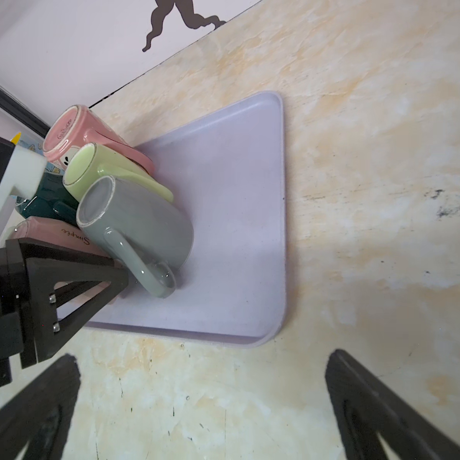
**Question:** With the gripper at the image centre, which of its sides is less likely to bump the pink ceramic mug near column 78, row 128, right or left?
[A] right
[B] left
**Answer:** A

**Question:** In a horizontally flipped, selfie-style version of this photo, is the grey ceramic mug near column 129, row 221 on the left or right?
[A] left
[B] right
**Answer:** B

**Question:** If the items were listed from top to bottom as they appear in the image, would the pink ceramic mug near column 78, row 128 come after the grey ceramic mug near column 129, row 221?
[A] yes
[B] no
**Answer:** B

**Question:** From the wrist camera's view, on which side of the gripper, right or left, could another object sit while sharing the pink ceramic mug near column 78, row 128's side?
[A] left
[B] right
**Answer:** A

